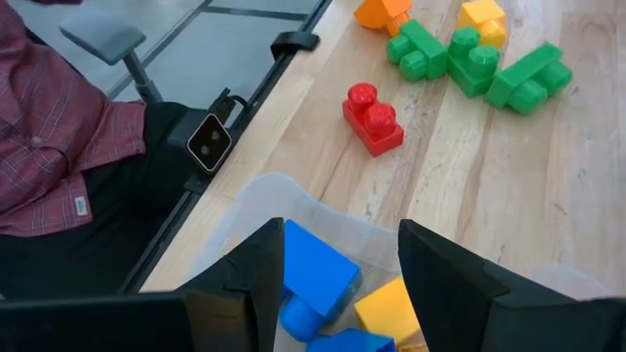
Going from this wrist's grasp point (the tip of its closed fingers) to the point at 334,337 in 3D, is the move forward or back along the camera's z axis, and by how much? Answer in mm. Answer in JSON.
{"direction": "forward", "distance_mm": 75}

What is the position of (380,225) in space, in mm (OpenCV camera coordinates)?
(53, 38, 253)

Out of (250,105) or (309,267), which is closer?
(309,267)

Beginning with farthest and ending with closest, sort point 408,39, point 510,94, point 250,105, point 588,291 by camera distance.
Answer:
point 250,105, point 408,39, point 510,94, point 588,291

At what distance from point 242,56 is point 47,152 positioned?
143.6 centimetres

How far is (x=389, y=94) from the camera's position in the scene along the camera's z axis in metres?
0.326

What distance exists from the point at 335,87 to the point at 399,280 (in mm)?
225

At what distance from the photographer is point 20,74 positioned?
496mm

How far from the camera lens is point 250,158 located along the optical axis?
12.40 inches

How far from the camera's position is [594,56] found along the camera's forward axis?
30.3cm

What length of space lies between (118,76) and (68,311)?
2269mm

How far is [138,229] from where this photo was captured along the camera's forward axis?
0.568 m

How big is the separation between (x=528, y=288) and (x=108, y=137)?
70.1 cm

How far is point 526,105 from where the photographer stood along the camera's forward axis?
0.877 ft

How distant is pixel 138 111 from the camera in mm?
646

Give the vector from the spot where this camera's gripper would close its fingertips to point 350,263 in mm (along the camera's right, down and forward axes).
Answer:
(13, 37, 94)

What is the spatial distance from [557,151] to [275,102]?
0.269m

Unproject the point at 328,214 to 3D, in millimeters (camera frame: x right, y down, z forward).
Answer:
(12, 31, 266)

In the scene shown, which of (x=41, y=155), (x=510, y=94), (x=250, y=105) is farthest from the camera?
(x=41, y=155)

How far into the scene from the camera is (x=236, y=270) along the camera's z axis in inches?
2.70

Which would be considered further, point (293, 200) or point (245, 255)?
point (293, 200)

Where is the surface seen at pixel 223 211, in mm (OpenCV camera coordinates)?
(-83, 31, 288)

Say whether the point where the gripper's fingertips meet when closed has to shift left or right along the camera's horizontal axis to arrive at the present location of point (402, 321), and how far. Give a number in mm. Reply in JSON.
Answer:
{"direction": "right", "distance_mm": 40}

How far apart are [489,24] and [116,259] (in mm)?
618

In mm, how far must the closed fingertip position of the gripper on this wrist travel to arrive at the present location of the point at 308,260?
108

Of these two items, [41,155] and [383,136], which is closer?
[383,136]

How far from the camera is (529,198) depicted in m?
0.241
